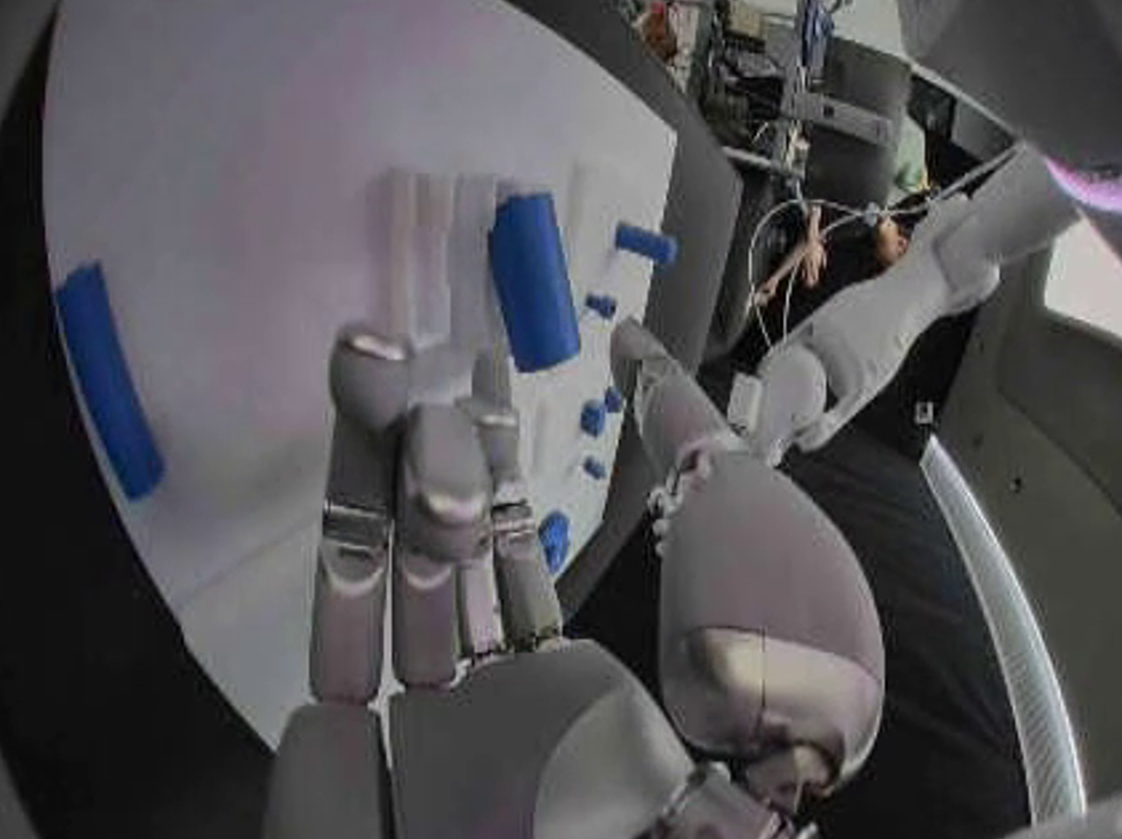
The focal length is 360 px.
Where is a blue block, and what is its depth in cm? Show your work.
Position in the image: (534, 280)
Edges: (497, 289), (565, 276)
Size in pixels = √((565 − 497)² + (289 − 276)²) = 69 px
Actual size ≈ 2.9 cm
Depth = focal length × actual size / size in pixels = 360 × 2.9 / 69 = 15.1 cm
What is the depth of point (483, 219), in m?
0.14
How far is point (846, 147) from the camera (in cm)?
82.9
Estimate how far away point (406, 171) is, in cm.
10.7
